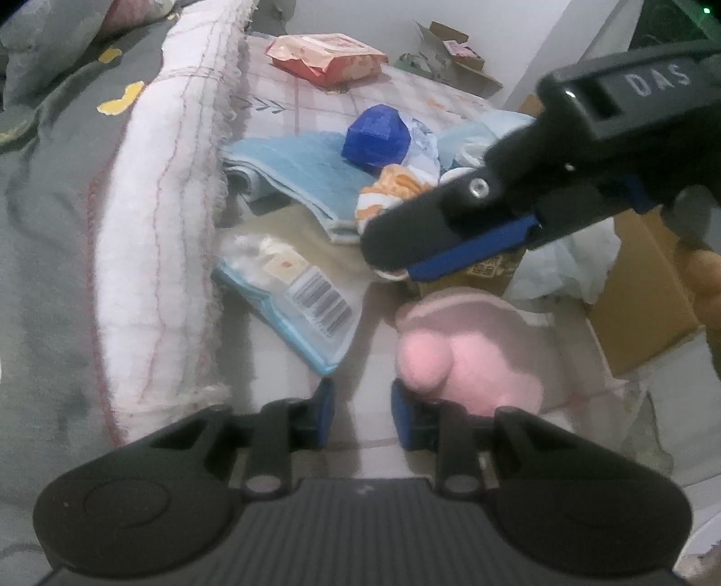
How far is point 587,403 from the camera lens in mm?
252

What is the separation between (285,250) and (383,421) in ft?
0.36

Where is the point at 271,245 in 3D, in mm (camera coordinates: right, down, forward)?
(-51, -35, 182)

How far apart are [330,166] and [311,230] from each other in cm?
7.6

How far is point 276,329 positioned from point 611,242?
282mm

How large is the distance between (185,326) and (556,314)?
0.32m

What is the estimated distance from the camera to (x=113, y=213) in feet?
0.39

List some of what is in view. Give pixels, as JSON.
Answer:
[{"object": "pink plush", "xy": [469, 352]}]

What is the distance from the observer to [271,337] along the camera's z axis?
0.18 metres

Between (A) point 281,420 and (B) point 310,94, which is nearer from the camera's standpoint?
(A) point 281,420

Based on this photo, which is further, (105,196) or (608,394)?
(608,394)

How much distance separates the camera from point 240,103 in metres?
0.29

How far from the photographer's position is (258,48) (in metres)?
0.41

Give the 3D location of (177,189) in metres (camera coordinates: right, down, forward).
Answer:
(-0.095, -0.061, 0.146)

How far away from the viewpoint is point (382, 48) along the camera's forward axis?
1.54 m

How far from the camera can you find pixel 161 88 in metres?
0.19

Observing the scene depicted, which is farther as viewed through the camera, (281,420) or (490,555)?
(281,420)

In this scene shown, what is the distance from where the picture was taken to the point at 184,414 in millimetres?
109
